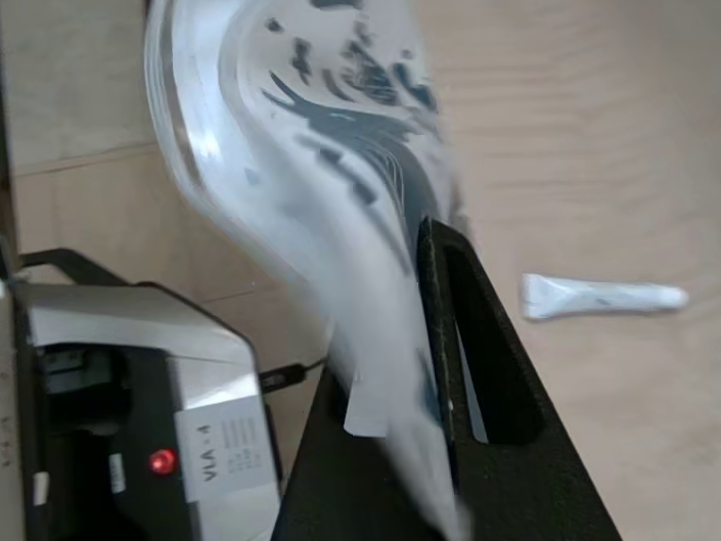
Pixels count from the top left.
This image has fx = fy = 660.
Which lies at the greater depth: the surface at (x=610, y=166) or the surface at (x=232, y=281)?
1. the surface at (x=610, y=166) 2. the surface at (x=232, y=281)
2
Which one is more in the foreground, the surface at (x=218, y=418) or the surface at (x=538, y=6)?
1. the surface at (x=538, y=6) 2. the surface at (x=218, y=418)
1
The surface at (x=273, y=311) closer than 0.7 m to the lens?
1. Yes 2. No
2
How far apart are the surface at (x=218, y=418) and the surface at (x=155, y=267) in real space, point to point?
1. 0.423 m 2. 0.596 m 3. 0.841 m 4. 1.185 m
1
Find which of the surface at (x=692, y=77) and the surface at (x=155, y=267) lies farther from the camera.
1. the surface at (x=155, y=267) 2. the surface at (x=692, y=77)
1
